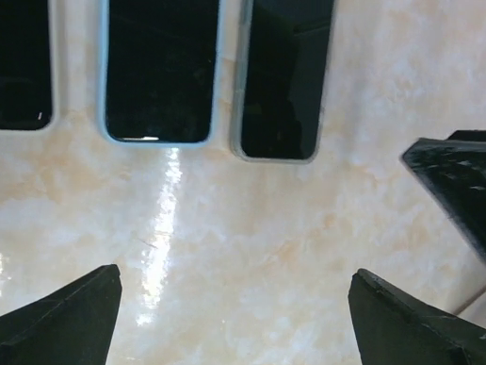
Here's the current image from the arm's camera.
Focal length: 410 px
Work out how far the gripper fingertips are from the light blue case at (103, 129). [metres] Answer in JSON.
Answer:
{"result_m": 0.137}
